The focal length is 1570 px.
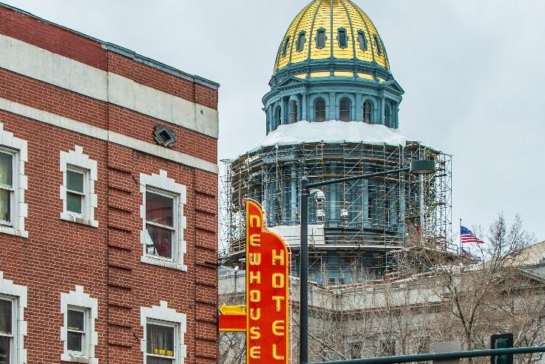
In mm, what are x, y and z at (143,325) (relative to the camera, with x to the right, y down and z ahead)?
(-2944, 3254, 35675)

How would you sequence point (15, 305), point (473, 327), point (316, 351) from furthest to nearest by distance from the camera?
point (316, 351), point (473, 327), point (15, 305)

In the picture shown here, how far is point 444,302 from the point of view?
6009 centimetres

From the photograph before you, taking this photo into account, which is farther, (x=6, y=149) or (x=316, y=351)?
(x=316, y=351)

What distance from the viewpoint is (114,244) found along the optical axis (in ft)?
115

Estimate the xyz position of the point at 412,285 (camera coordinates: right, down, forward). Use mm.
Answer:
(5581, 4119, 62759)

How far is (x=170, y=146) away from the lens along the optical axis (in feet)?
122

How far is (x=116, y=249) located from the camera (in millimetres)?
35069

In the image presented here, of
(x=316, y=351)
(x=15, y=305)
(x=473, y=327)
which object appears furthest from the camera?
(x=316, y=351)

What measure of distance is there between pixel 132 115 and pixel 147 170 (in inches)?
52.1

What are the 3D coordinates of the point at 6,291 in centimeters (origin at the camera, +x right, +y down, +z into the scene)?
(-544, 224, 3203)

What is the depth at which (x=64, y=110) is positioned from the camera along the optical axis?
3428cm

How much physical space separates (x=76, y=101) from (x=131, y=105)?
1.87 m

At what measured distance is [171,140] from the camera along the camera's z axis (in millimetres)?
37094

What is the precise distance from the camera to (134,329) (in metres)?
35.3

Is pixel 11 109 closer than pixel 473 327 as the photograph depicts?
Yes

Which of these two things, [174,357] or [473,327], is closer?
[174,357]

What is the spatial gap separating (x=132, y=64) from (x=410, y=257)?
1262 inches

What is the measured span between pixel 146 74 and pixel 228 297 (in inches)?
1721

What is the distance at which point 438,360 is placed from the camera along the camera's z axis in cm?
3265

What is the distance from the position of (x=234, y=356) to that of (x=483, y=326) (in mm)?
15587

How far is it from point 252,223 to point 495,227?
2703cm

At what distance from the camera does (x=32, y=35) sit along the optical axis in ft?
111
